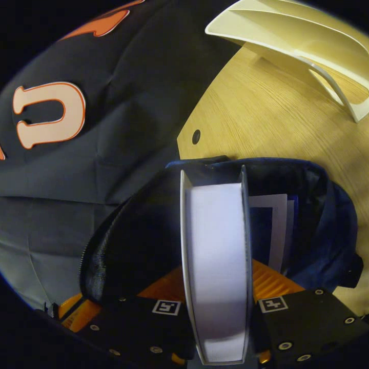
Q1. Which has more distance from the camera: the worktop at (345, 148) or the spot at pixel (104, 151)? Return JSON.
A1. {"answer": "spot at pixel (104, 151)"}

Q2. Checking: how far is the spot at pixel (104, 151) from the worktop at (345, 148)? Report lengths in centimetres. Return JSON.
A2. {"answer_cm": 68.3}

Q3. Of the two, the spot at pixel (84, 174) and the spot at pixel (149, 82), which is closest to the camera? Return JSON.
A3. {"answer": "spot at pixel (149, 82)"}

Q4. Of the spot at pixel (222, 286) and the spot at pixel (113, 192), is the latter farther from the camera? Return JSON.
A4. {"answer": true}

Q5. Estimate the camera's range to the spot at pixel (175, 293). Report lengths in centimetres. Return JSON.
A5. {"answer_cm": 8.5}

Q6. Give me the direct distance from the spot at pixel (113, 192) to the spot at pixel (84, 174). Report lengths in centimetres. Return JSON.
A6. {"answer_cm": 15.9}

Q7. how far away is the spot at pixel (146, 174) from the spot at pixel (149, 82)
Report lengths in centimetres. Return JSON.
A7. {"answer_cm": 43.7}

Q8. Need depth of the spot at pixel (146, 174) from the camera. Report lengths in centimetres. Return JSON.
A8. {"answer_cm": 72.9}

